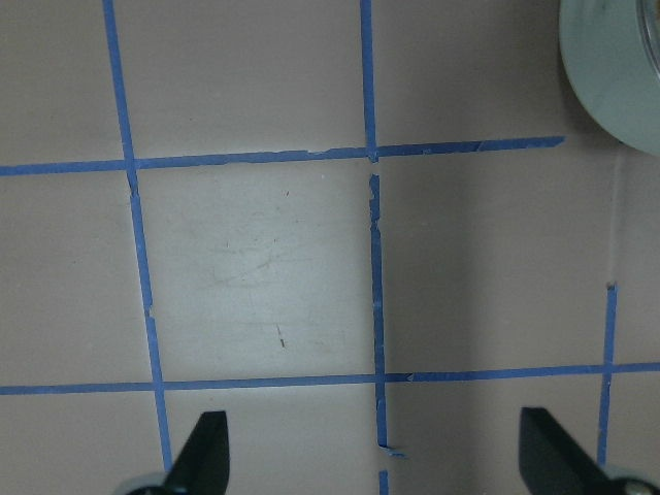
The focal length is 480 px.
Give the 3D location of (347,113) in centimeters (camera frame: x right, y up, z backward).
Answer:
(1.2, 12.6, -45.3)

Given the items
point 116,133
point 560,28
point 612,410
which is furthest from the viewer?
point 612,410

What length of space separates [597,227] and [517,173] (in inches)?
3.87

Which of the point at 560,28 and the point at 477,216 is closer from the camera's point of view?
the point at 560,28

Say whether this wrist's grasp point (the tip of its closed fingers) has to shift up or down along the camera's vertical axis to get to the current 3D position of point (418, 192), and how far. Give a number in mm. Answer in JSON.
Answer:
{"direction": "up", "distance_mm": 112}

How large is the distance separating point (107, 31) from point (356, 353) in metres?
0.394

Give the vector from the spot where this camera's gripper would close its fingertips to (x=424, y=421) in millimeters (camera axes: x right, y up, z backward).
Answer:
(86, -131, -357)

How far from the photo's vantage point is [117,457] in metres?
0.533

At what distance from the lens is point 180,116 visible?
1.494 ft

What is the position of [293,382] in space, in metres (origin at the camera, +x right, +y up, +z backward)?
(-0.044, -0.145, -0.511)

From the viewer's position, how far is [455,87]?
446 mm

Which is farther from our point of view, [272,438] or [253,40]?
[272,438]

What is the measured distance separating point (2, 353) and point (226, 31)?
41.1cm

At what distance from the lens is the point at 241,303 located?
19.39 inches

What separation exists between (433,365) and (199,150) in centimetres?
32.4

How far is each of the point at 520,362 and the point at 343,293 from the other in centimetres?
20.0

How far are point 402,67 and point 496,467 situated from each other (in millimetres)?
436

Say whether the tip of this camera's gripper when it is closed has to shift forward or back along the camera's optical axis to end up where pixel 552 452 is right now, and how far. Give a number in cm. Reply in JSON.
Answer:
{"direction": "back", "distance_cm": 3.8}

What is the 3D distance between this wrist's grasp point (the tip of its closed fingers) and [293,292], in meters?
0.334

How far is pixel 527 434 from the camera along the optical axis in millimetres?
139

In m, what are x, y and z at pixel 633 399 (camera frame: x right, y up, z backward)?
(0.320, -0.164, -0.508)

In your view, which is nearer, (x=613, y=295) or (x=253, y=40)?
(x=253, y=40)

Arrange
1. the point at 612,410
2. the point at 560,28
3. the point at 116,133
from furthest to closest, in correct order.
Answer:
the point at 612,410 > the point at 116,133 > the point at 560,28

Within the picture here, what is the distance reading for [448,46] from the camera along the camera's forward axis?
439 millimetres

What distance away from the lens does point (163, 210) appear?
47.4 centimetres

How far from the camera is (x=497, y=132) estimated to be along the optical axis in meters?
0.454

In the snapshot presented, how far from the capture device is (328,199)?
470 mm
